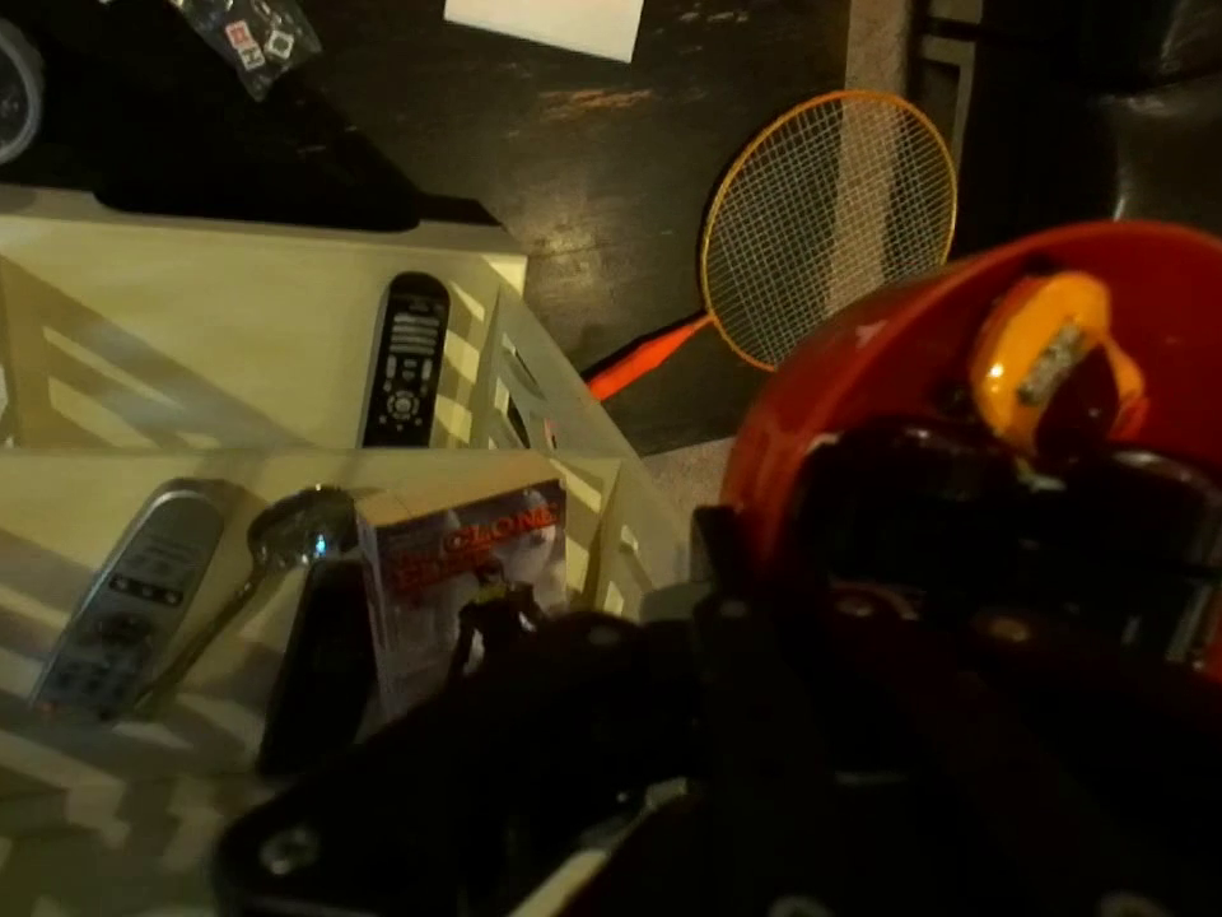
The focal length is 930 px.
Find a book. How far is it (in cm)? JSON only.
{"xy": [469, 562], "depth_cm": 49.5}
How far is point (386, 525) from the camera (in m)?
0.459
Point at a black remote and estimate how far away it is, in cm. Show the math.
Position in the image: (407, 363)
Edges: (376, 357), (440, 367)
Apparent size = sqrt((440 - 376)**2 + (367 - 357)**2) = 65 px
True size ~ 5.4 cm
Distance = focal length * true size / apparent size = 930 * 5.4 / 65 = 77.3 cm
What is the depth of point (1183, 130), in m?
1.097
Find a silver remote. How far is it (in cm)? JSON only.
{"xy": [139, 599], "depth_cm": 47.1}
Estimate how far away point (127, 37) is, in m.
0.728
